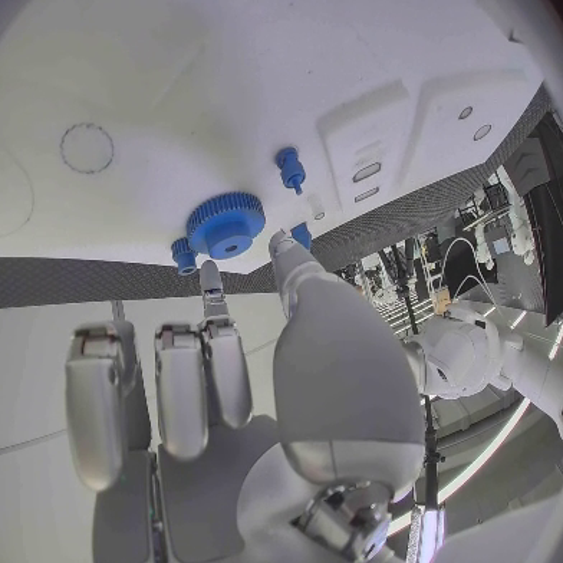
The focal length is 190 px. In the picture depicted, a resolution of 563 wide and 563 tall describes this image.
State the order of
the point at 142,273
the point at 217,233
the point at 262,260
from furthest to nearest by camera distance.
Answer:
the point at 262,260, the point at 142,273, the point at 217,233

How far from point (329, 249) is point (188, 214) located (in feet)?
0.903

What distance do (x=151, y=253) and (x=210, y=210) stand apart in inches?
2.58

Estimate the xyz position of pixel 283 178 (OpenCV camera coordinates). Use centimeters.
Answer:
(0.2, -4.7, 10.6)

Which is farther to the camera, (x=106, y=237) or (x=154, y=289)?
(x=154, y=289)

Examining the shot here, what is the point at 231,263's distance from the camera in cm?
22.9

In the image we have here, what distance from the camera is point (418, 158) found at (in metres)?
0.137

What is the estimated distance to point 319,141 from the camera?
103 millimetres

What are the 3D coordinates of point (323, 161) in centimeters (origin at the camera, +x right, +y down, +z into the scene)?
(2.9, -6.4, 12.1)

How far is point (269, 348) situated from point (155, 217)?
1117 mm

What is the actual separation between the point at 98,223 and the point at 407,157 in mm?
220

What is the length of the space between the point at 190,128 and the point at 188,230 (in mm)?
68

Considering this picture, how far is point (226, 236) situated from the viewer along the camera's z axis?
125 mm

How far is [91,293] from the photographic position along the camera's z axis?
0.468 ft

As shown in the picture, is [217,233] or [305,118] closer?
[305,118]

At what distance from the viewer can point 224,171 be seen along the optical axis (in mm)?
101

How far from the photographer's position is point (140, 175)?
7.4cm

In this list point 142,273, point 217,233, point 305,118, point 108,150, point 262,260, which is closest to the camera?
point 108,150

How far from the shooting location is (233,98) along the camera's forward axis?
0.065 metres

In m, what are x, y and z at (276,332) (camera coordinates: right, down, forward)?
(-0.029, 0.254, 1.196)

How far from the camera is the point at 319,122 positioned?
91 millimetres

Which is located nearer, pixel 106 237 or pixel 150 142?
pixel 150 142
